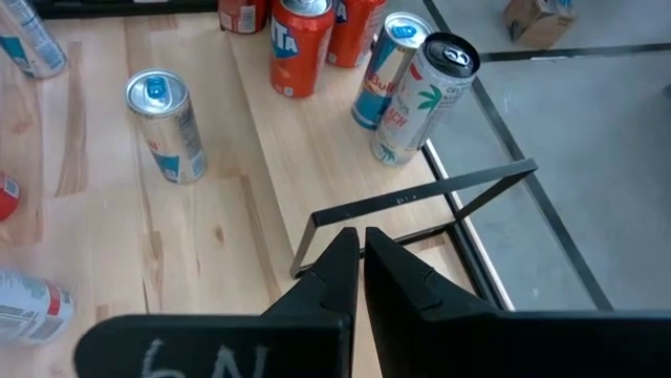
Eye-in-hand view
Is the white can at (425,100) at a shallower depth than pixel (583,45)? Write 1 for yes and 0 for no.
1
